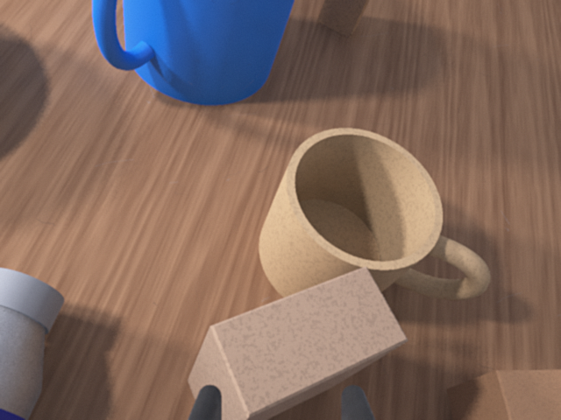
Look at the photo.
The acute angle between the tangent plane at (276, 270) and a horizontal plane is 88°.
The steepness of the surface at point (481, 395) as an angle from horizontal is 90°.
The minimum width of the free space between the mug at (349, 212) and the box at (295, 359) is 0.9 cm.
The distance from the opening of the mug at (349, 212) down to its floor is 5.5 cm.
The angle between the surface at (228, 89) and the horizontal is 89°.
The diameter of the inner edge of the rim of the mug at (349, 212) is 6.3 cm.
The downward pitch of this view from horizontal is 56°.
